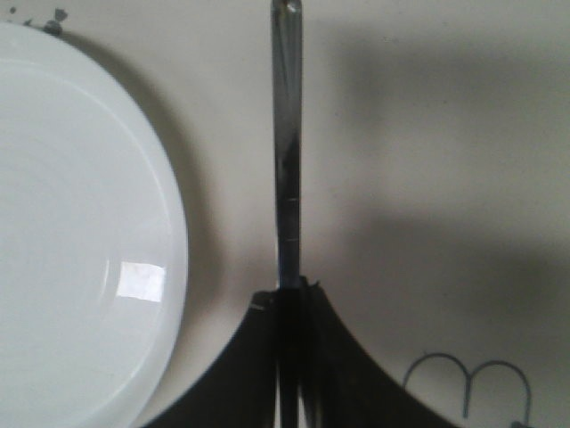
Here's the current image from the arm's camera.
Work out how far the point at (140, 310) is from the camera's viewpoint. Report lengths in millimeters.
It's roughly 179 millimeters from the lens.
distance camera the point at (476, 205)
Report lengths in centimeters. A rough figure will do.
About 17 centimeters from the camera.
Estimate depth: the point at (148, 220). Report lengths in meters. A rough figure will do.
It's roughly 0.18 meters from the lens.
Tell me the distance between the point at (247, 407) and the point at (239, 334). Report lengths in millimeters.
They're about 23 millimeters apart.
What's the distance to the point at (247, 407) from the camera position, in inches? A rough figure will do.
Depth: 3 inches.
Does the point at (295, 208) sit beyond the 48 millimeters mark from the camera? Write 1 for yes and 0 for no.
1
